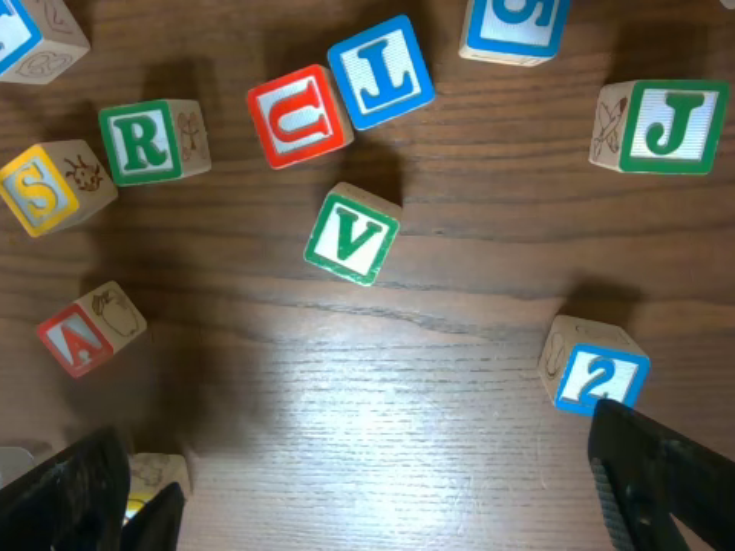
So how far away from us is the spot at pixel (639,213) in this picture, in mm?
209 mm
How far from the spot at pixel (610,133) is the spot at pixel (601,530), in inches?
7.8 in
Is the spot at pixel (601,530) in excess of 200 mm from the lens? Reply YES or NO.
YES
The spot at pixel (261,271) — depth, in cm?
23.1 cm
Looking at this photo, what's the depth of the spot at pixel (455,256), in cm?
22.1 cm
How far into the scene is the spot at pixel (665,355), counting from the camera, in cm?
22.7 cm
